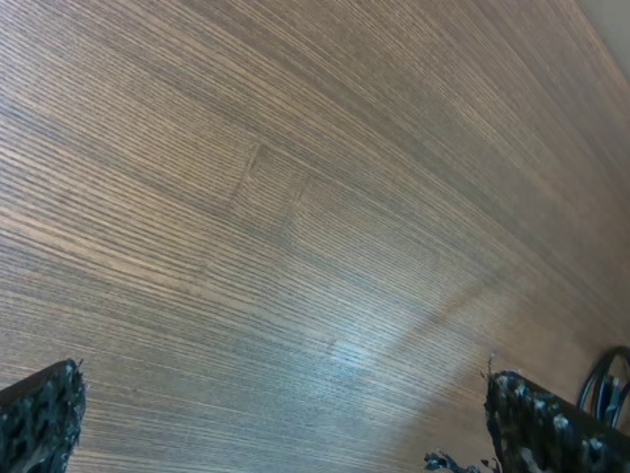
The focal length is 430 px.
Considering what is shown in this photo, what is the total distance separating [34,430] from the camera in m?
0.075

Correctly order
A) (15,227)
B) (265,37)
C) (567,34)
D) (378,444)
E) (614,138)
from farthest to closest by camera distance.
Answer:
(614,138) > (567,34) > (378,444) > (265,37) > (15,227)

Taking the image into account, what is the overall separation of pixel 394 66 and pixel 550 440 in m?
0.266

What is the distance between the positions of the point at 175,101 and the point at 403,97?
0.161 metres

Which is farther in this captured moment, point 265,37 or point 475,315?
point 475,315

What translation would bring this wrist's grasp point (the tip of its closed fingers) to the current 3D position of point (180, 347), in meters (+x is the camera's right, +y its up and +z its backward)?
(-0.067, -0.026, -0.132)

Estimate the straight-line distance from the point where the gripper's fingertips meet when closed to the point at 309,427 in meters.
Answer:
0.204

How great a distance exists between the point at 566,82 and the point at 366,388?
338 mm

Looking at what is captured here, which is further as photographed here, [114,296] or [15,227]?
[114,296]

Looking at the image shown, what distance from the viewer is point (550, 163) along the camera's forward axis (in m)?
0.404

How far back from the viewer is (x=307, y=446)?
0.278m

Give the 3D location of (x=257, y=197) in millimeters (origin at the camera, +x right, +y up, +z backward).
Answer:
(-33, 22, -246)

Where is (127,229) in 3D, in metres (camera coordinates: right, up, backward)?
(-0.094, 0.004, -0.208)

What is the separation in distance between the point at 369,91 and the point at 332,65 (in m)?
0.032

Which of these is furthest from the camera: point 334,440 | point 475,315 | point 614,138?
point 614,138

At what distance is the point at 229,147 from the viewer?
23.4 centimetres

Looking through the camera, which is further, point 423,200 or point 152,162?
point 423,200

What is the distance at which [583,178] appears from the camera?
437 millimetres

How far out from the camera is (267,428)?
0.852 ft

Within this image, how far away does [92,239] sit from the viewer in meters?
0.199

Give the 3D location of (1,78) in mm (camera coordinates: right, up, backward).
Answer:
(-135, 69, -175)

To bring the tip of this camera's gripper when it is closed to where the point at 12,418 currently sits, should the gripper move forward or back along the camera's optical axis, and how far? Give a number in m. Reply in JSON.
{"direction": "back", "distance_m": 0.027}

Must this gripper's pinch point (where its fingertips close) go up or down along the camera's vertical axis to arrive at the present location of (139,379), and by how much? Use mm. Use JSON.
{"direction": "down", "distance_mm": 40}

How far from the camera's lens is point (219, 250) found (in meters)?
0.235

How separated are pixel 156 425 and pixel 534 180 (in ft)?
1.189

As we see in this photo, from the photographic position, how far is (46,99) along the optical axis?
18.5 cm

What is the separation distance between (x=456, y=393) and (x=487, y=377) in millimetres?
41
